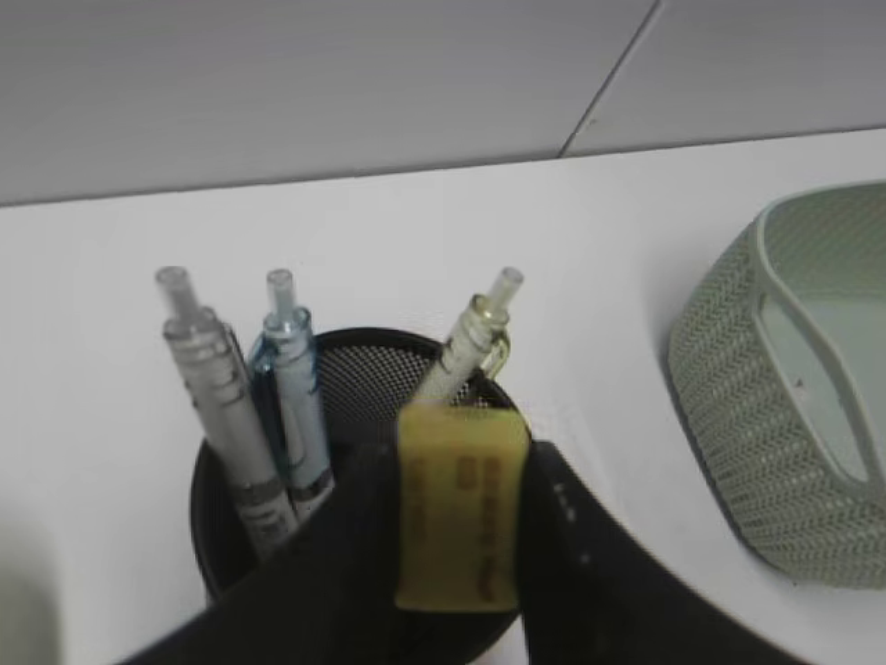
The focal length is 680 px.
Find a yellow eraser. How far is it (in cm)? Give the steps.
Location: (460, 506)
Endpoints: (455, 612), (465, 407)
Apparent span = √((465 − 455)² + (612 − 407)²) = 205 px
Actual span ≈ 3.4 cm
Distance = focal length × actual span / apparent span = 680 × 3.4 / 205 = 11.3 cm
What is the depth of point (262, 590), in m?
0.074
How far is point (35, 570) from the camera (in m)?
0.215
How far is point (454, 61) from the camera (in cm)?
28.4
